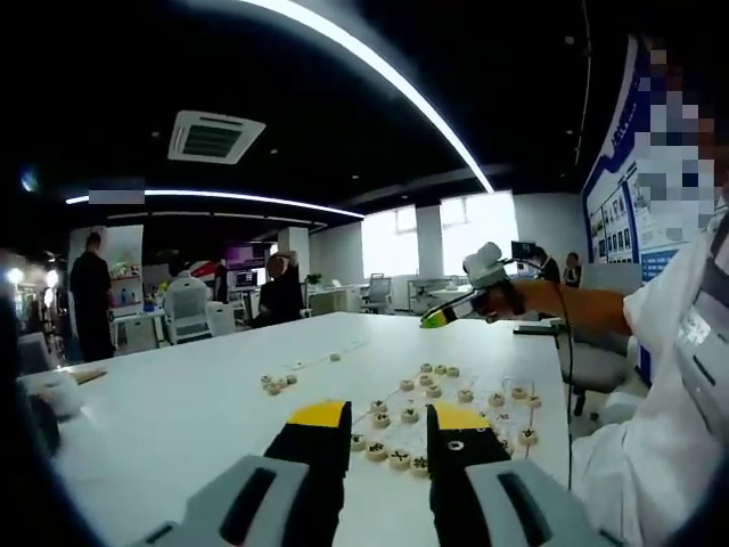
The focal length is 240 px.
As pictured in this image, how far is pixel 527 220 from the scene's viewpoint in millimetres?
3972

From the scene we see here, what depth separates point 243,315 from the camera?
4149 millimetres

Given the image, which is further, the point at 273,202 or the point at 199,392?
the point at 273,202

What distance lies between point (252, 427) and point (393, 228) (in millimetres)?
5844

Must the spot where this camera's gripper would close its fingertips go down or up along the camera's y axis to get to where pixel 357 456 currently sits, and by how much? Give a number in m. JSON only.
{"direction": "down", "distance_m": 0.148}

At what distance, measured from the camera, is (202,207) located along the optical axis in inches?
151.25

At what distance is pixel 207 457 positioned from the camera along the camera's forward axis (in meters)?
0.201

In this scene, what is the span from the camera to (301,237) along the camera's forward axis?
660.5 cm

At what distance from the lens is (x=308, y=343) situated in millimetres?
795

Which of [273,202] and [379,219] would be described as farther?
[379,219]

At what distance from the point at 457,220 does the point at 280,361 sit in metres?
4.929

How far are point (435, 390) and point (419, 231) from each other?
17.256 feet

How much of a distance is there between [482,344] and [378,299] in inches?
155.44

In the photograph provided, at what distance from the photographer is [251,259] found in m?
3.001

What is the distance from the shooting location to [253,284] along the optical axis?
3.118m

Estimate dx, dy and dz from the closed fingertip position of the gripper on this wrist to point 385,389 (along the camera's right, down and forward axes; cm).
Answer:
(1.0, 13.1, 31.4)

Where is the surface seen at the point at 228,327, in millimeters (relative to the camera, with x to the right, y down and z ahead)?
(-1953, 420, 2608)

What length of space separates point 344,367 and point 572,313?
0.521 meters

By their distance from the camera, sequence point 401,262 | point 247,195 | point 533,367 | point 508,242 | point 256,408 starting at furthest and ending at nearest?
point 401,262
point 508,242
point 247,195
point 533,367
point 256,408

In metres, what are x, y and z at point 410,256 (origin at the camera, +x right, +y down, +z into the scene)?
(0.680, -0.879, 5.574)

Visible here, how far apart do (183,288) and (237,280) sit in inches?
45.62

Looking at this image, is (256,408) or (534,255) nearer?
(256,408)

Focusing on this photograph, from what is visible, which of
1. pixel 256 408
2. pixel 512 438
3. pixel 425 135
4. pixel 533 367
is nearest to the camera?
pixel 512 438

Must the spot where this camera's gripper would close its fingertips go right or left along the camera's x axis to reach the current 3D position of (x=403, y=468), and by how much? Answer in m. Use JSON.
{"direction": "right", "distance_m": 0.028}

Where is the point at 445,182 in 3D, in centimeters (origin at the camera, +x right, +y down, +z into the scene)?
(128.5, -223.0, 433.2)

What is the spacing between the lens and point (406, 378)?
483 millimetres

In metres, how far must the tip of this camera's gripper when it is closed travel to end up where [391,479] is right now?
0.171
